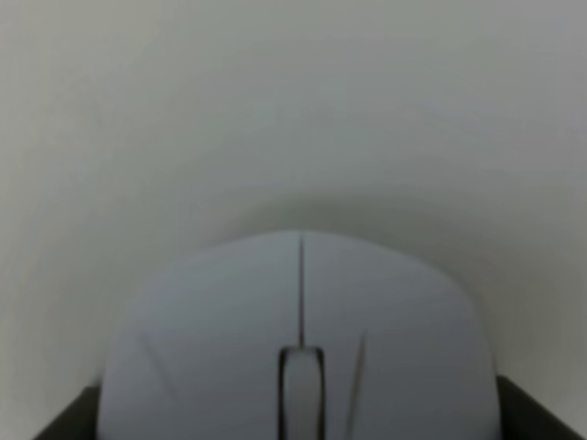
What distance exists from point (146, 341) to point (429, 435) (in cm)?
4.3

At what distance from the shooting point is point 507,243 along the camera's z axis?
0.120 meters

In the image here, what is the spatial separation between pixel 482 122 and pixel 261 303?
4.6 cm

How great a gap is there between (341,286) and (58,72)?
53mm

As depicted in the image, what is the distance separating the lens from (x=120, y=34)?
10.5cm

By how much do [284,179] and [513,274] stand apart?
43 millimetres

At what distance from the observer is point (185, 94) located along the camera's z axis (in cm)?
10.9

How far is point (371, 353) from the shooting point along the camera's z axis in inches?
3.98

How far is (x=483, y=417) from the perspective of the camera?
10.2cm

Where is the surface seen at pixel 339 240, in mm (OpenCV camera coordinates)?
(7, 3, 107)

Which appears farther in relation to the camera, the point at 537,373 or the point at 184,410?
the point at 537,373

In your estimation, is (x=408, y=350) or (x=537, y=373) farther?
(x=537, y=373)

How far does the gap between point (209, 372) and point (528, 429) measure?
4.8 cm

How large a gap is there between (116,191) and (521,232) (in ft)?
0.223

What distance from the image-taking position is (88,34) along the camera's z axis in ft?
0.344

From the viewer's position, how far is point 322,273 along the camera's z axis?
0.105 metres

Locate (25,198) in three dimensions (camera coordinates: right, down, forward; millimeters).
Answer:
(-43, -4, 113)

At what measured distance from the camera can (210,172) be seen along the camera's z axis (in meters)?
0.114

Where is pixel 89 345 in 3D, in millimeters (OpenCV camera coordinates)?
(-35, 22, 120)

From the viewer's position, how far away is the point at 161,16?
0.346ft
